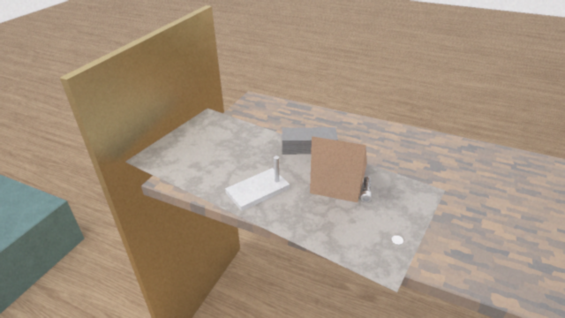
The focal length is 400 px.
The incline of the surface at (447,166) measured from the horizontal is 0°.
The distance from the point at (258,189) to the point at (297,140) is 0.17 m.
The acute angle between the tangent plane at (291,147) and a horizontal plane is 90°.
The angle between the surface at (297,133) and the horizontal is 0°.
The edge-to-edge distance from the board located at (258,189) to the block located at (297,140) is 0.07 m.
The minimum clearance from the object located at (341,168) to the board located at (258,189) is 0.05 m.
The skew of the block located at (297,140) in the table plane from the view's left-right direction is 0°.
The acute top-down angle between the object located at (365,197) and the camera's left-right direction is 78°.
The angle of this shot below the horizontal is 37°.
